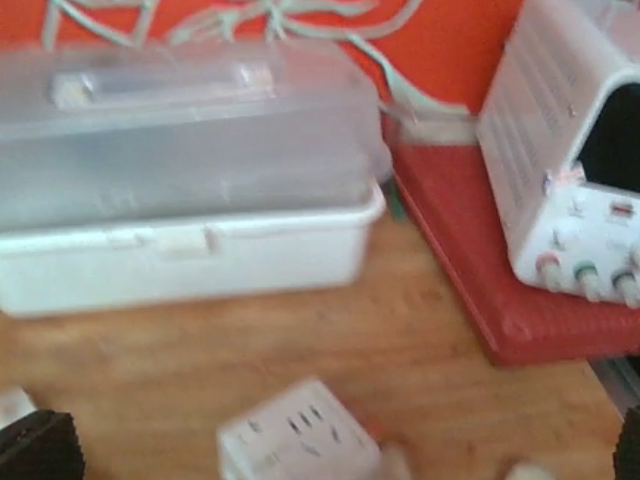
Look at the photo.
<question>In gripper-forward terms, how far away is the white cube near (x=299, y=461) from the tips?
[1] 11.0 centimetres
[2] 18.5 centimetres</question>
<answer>1</answer>
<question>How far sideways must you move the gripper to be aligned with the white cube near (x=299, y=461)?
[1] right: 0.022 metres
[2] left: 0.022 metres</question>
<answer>2</answer>
